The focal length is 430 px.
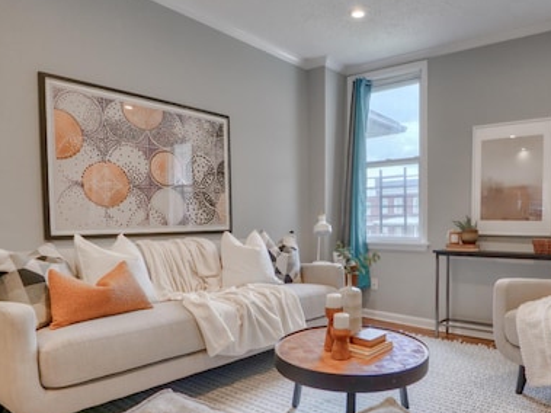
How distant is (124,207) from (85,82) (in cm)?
83

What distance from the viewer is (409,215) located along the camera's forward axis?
164 inches

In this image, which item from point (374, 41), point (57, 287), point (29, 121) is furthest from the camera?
point (374, 41)

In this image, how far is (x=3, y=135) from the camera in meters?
2.62

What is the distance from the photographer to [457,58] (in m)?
3.82

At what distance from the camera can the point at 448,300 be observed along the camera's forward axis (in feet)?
12.3

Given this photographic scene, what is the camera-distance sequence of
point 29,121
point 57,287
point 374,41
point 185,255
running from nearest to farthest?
point 57,287
point 29,121
point 185,255
point 374,41

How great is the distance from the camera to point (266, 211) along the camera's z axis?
408 centimetres

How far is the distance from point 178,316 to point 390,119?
300 centimetres

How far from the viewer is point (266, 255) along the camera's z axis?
3.30m

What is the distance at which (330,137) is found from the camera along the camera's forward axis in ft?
14.7

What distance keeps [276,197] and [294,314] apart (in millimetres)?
1552

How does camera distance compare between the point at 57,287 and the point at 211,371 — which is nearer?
the point at 57,287

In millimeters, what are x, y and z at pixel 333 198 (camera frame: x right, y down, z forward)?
(635, -81, 4507)

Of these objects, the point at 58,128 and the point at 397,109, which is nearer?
the point at 58,128

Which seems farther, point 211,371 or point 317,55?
point 317,55

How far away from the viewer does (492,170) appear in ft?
11.7

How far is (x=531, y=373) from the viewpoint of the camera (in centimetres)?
211

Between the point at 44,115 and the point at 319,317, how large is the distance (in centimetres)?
220

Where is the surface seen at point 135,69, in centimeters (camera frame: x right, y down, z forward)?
(-95, -96, 320)

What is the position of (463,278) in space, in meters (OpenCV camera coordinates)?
(1.72, 0.66, 3.73)

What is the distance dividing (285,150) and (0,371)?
2.91 meters

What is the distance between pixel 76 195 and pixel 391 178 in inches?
111
